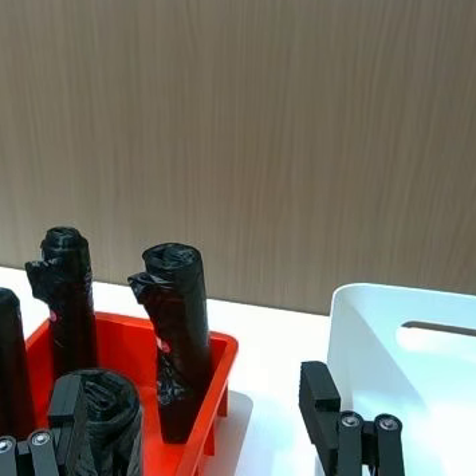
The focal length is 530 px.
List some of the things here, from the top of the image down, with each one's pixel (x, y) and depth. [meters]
- black plastic bag roll: [62, 278], 0.428 m
- black plastic bag roll: [170, 288], 0.382 m

